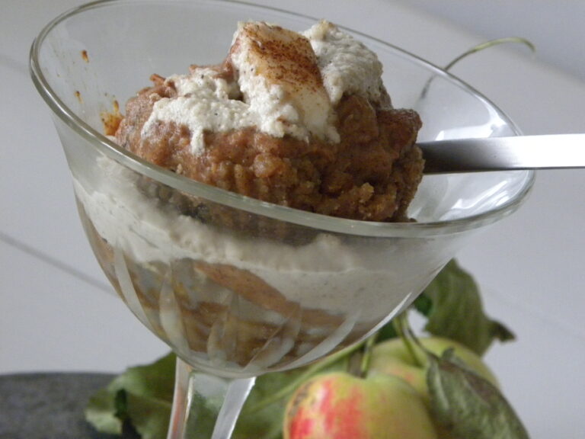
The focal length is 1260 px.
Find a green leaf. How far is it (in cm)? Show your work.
Pixel: (460, 311)
Edges: (433, 280), (490, 344)
Size in the image = sqrt((490 - 433)^2 + (344 - 280)^2) = 86 px
Physical size ≈ 2.8 cm
Depth = focal length * physical size / size in the image = 1260 * 2.8 / 86 = 41.0 cm
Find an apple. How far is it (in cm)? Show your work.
Pixel: (414, 370)
Edges: (370, 360), (490, 370)
Size in the image = sqrt((490 - 370)^2 + (370 - 360)^2) = 120 px
Physical size ≈ 3.6 cm
Depth = focal length * physical size / size in the image = 1260 * 3.6 / 120 = 37.8 cm
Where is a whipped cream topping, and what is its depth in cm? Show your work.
Pixel: (274, 84)
Edges: (151, 114), (379, 62)
Size in the image = sqrt((379 - 151)^2 + (114 - 62)^2) = 234 px
Physical size ≈ 5.0 cm
Depth = focal length * physical size / size in the image = 1260 * 5.0 / 234 = 26.9 cm
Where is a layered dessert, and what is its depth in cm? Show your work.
Pixel: (274, 158)
Edges: (180, 354), (344, 33)
Size in the image = sqrt((344 - 180)^2 + (354 - 33)^2) = 360 px
Physical size ≈ 7.6 cm
Depth = focal length * physical size / size in the image = 1260 * 7.6 / 360 = 26.6 cm
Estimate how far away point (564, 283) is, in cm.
52.4
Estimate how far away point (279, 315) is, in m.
0.268
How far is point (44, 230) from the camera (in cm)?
51.3
